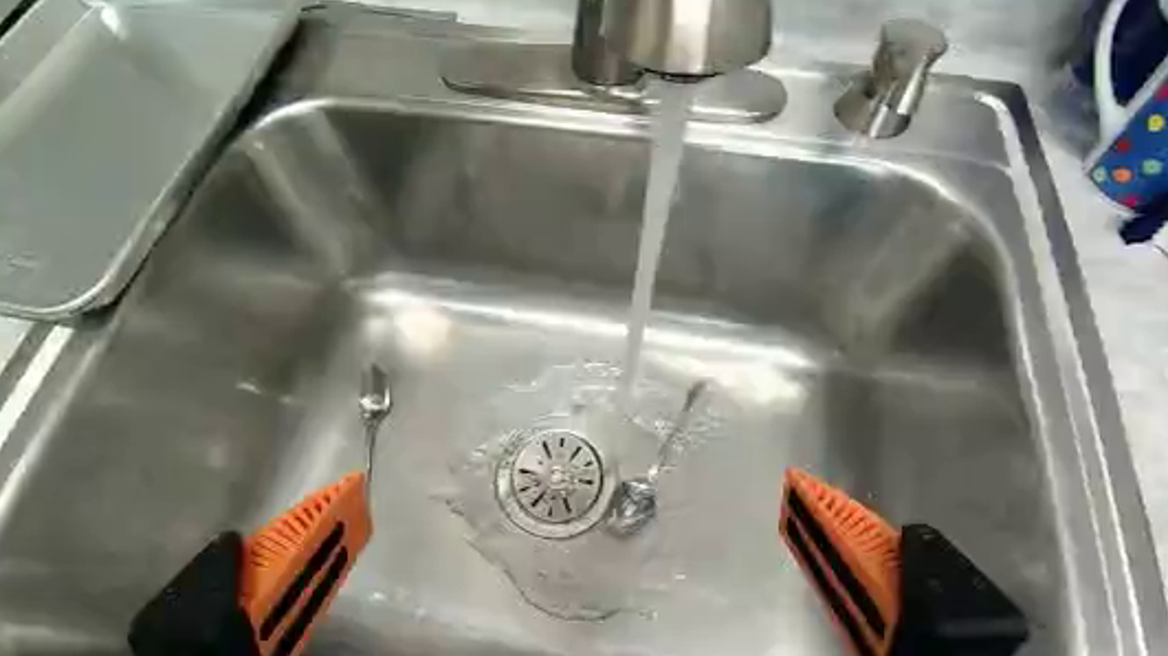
How wide is the round drain at (553, 467) from the gripper's point of view? -> I'd estimate 98 mm.
